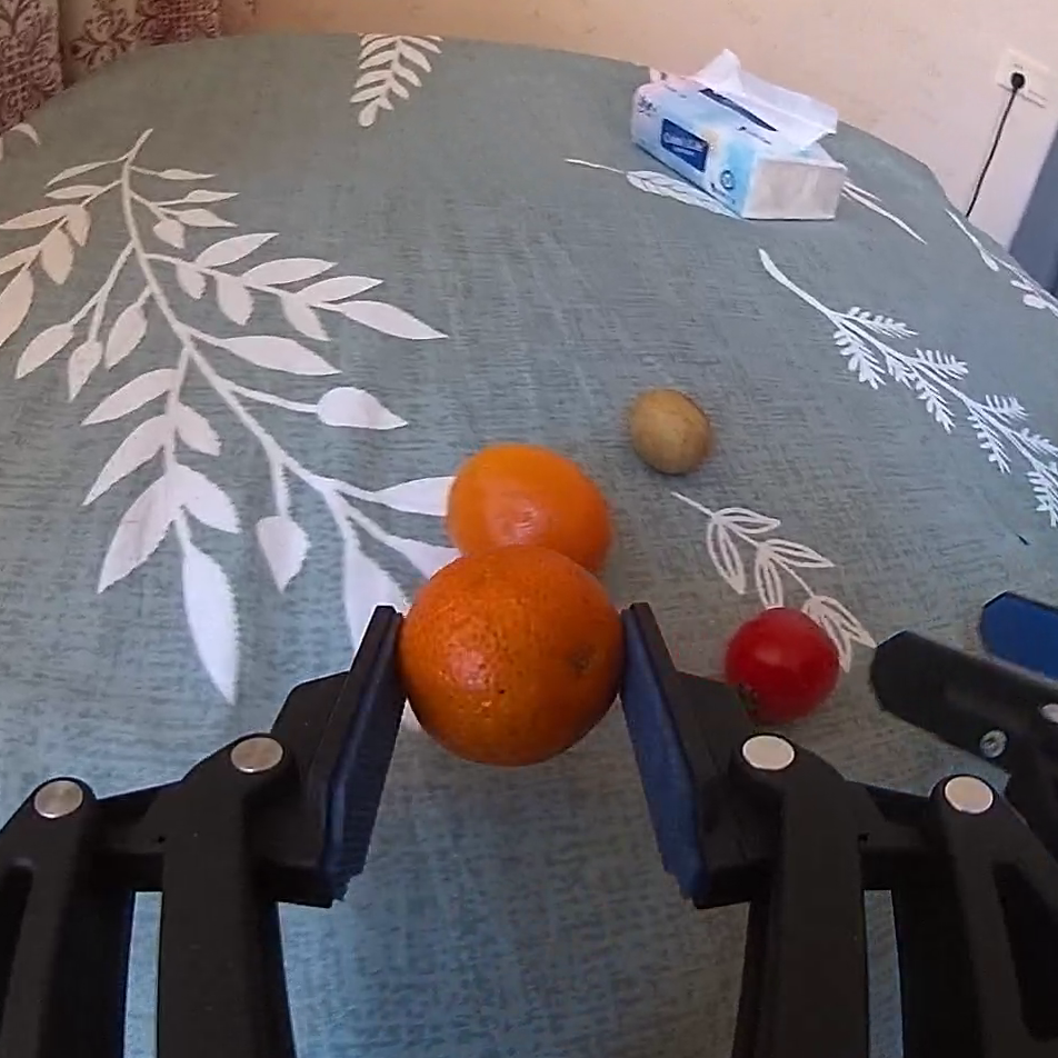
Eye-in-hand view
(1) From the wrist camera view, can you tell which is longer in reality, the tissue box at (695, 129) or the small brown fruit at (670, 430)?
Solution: tissue box
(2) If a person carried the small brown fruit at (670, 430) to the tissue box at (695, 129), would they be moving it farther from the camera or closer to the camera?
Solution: farther
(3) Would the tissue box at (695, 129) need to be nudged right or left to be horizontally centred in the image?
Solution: left
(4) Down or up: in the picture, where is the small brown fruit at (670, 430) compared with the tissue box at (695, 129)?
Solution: down
